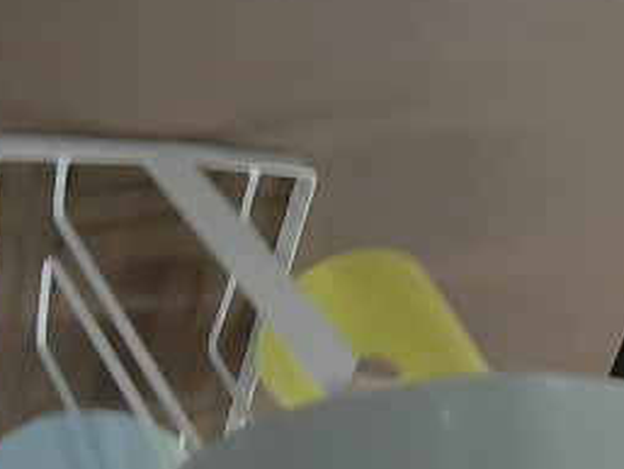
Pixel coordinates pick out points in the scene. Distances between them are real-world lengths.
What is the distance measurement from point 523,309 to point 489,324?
21mm

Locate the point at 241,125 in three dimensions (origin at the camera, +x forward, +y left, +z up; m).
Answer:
(0.457, 0.028, 0.043)

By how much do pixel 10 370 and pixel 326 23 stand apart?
18.9 centimetres

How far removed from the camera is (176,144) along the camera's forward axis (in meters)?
0.448

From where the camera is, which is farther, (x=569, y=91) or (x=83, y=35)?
(x=569, y=91)

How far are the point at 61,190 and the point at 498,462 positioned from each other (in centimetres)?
34.1

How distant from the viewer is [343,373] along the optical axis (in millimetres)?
328

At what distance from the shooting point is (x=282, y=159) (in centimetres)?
47.0

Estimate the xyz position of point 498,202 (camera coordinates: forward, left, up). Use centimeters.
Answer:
(54.1, -9.0, 1.5)

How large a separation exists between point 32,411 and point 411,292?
181 mm

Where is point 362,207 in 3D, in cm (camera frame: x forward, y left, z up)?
(50.5, -2.3, 1.2)

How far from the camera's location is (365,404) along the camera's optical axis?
4.50 inches

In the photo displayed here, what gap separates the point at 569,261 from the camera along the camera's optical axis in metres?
0.584

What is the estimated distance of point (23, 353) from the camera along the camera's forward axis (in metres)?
0.463

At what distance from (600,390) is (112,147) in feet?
1.099

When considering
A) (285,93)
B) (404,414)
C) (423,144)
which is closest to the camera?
(404,414)

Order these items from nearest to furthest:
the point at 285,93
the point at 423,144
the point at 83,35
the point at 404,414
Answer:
the point at 404,414 → the point at 83,35 → the point at 285,93 → the point at 423,144

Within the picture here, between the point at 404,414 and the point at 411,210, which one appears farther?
the point at 411,210

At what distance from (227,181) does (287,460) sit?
0.350 metres

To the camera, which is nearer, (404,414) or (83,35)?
(404,414)

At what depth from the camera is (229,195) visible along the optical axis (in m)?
0.465

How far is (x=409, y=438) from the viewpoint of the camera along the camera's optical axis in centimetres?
11.0

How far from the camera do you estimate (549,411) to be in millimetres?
114
